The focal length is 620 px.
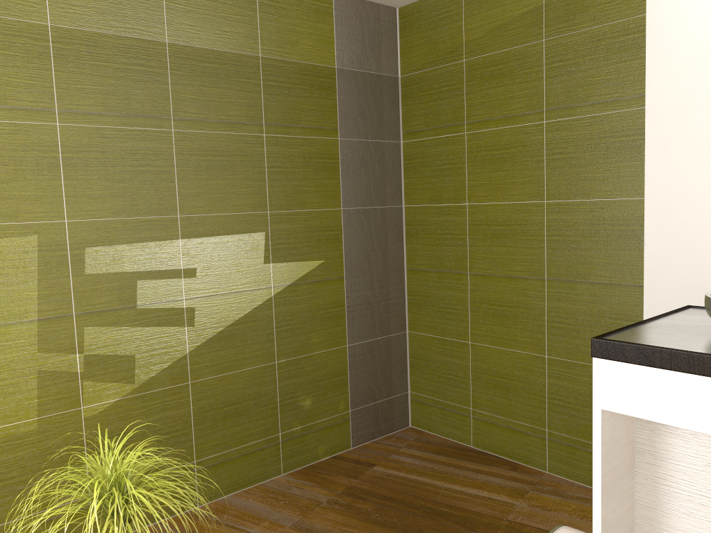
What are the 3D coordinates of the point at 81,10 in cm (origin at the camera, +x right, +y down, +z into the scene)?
(-119, -111, 268)

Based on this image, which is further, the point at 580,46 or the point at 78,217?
the point at 580,46

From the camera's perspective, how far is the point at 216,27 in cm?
310

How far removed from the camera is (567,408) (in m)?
3.28

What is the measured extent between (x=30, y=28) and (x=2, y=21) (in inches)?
4.1

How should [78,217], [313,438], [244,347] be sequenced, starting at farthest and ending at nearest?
[313,438] → [244,347] → [78,217]

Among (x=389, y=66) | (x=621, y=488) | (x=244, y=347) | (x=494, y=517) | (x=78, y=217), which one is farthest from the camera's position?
(x=389, y=66)

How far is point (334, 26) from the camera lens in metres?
3.59

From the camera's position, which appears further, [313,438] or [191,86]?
[313,438]

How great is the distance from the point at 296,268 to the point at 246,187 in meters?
0.55

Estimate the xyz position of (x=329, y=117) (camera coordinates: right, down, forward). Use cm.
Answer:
(-15, -87, 360)

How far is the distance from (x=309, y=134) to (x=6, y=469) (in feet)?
7.25

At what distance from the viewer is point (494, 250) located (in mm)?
3535

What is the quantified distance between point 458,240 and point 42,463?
2.46 metres

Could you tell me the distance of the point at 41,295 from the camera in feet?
8.63

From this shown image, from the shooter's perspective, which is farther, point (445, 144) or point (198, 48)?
point (445, 144)

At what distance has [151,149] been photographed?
2.91 m

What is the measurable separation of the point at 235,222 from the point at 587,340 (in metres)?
1.92

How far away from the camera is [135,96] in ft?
9.36

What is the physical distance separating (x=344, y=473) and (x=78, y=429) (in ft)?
4.80

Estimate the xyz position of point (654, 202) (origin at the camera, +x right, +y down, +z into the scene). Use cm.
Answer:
(138, -30, 284)

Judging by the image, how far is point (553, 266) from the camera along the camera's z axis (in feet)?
10.7

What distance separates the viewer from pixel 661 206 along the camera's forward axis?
2818 millimetres
